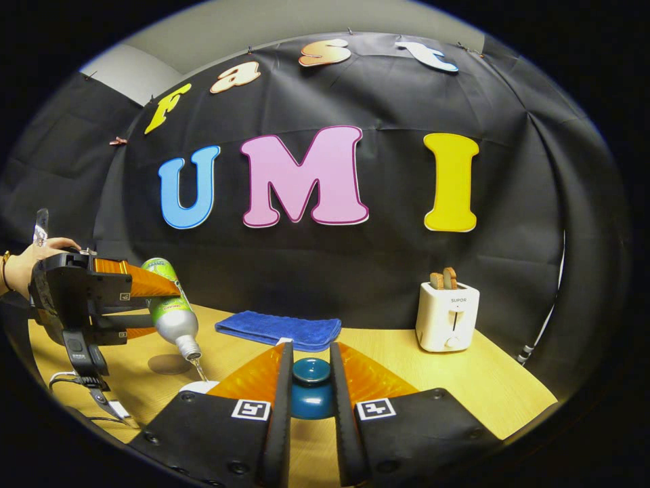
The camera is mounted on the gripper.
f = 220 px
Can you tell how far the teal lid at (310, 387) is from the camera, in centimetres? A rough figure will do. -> 9 centimetres
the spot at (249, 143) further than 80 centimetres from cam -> no
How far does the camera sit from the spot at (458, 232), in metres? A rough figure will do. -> 0.49 metres
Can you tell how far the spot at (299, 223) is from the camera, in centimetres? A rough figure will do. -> 61 centimetres
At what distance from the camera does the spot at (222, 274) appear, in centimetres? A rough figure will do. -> 70 centimetres
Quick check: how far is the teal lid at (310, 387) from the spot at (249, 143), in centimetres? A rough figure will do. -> 75 centimetres
